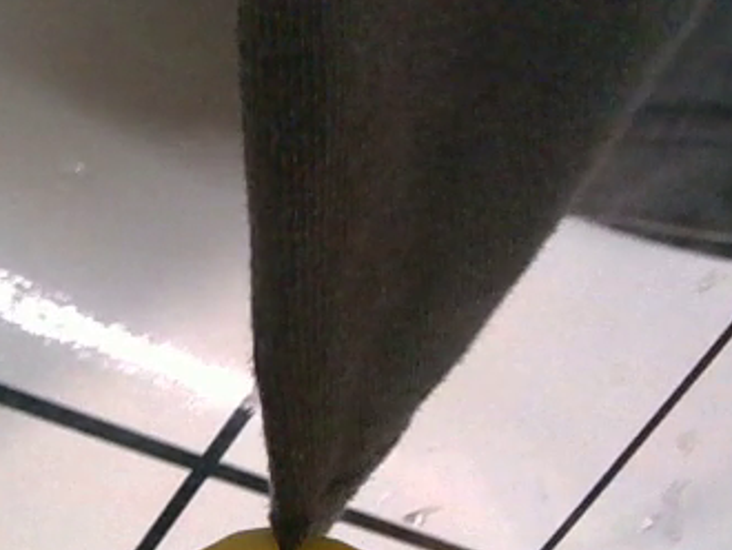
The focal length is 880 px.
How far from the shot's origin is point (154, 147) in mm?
131

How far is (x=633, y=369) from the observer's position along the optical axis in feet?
0.670

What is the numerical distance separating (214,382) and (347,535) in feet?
0.181

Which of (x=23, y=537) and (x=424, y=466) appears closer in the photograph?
(x=23, y=537)

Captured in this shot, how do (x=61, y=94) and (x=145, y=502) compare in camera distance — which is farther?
(x=145, y=502)

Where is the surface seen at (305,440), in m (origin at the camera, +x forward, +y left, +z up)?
(0.087, 0.006, -0.016)

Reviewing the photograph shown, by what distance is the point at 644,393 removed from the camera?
21.0 cm

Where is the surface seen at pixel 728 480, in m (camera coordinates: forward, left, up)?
(0.243, -0.095, -0.054)

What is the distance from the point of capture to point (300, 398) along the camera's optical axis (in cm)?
8.7

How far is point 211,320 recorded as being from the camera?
0.150m

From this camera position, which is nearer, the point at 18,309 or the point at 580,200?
the point at 18,309

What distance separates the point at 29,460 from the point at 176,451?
27 mm

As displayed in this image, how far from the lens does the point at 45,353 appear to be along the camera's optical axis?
0.139 metres

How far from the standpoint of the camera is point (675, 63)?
158 millimetres

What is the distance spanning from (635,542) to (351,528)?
0.089 meters

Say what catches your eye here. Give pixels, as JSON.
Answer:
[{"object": "shirt", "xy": [451, 60]}]

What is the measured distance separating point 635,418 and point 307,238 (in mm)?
149

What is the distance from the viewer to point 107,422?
0.151 m
